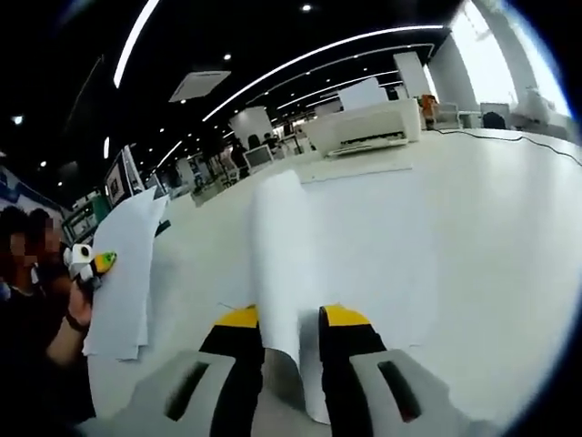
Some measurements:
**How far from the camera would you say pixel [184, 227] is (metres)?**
0.515 m

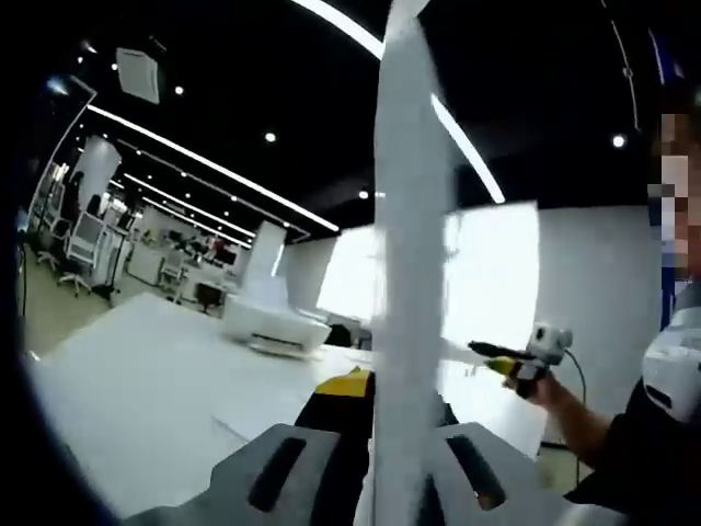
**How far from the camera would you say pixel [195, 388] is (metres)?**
0.279 m

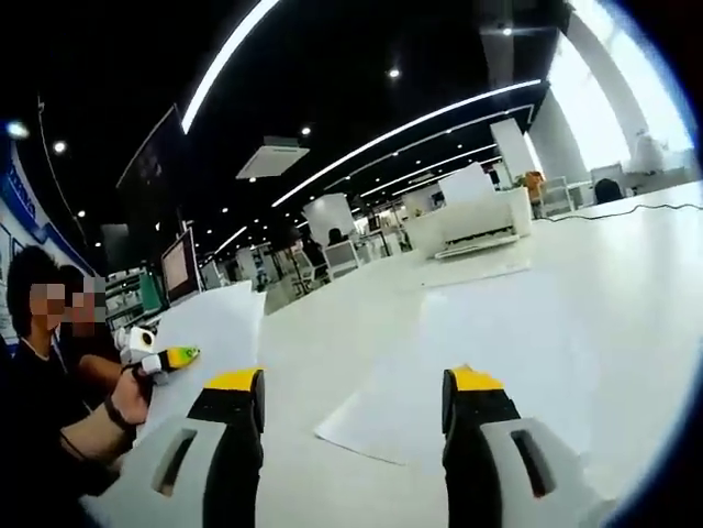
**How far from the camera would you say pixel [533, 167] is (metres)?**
3.732 m

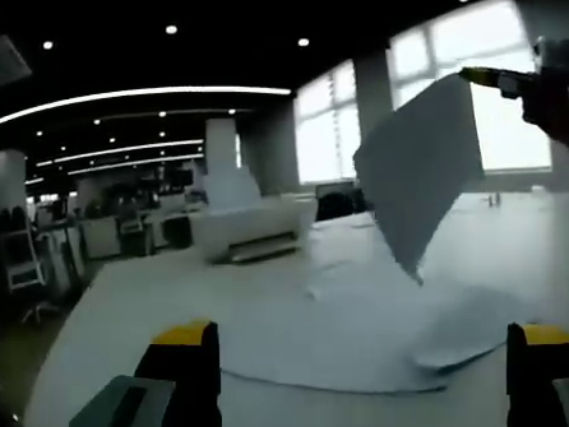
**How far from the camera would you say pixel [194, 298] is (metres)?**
0.537 m

